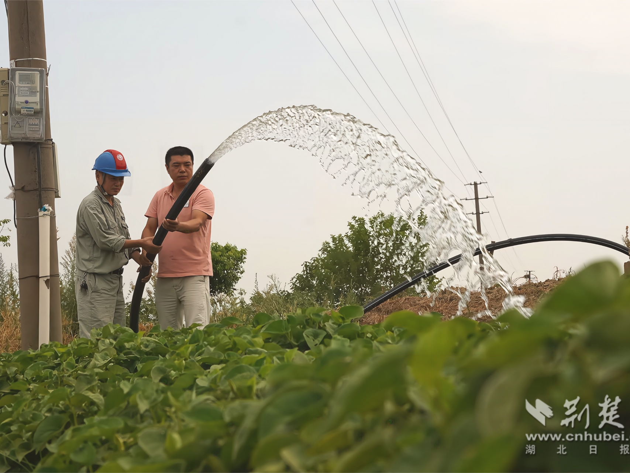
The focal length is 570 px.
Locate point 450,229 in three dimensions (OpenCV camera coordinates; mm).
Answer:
(955, -51, 4027)

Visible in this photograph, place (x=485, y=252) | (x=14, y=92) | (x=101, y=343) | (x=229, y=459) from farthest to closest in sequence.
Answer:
(x=14, y=92), (x=485, y=252), (x=101, y=343), (x=229, y=459)

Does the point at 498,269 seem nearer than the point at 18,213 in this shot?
Yes

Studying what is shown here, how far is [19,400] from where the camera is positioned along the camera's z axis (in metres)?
1.32

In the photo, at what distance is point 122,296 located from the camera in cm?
537

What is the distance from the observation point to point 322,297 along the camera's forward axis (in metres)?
9.09

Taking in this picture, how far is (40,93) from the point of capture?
17.5ft

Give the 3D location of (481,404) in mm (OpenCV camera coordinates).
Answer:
(108, 109, 372)

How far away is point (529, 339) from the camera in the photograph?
0.41 metres

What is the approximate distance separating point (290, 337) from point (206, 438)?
0.90m

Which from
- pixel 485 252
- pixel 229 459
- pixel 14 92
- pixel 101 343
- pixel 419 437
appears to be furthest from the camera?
pixel 14 92

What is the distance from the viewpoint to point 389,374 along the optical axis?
44cm

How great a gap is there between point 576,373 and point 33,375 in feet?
5.53

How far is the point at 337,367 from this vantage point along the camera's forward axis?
612mm

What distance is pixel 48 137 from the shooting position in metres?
5.43

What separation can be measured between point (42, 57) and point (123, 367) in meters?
4.89

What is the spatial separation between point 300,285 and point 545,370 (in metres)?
9.43

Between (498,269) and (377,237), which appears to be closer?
(498,269)

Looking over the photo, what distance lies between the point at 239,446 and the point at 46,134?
5540 mm

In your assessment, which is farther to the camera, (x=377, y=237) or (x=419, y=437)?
(x=377, y=237)

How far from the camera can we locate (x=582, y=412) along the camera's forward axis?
0.46m

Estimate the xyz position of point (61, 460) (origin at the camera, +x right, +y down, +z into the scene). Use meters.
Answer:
(-0.38, 0.34, 0.87)

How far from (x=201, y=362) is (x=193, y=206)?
4.17 meters
